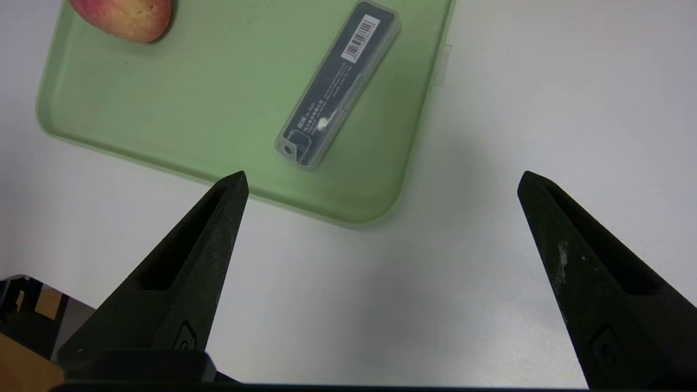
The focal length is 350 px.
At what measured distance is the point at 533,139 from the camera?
0.22 meters

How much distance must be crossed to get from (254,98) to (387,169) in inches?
4.96

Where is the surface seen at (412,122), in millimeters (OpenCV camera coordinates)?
(42, -53, 246)

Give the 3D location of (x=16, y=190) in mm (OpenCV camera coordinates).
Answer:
(-351, -8, 367)

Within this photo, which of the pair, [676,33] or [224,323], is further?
[224,323]

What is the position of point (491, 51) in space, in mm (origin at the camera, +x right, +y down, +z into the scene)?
(94, -99, 236)

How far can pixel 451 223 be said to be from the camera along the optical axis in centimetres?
23.4

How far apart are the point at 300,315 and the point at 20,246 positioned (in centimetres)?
31.9

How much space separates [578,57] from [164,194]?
33.0 cm

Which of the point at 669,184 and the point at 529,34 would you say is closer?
the point at 669,184

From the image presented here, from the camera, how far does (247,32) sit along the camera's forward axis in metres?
0.29

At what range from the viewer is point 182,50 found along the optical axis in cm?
31.3

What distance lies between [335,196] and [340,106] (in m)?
0.06

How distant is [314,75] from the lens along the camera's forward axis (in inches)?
10.04

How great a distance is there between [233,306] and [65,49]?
0.32 meters

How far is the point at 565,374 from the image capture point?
20.8 cm

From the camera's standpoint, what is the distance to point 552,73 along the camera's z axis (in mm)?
223

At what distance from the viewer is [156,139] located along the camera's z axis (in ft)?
1.03

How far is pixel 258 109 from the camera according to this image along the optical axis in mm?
284

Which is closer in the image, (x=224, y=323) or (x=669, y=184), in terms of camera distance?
(x=669, y=184)

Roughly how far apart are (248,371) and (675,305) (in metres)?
0.27

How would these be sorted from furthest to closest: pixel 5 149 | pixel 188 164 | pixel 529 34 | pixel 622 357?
pixel 5 149
pixel 188 164
pixel 529 34
pixel 622 357

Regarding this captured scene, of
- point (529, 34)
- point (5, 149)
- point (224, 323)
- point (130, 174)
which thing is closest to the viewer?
point (529, 34)
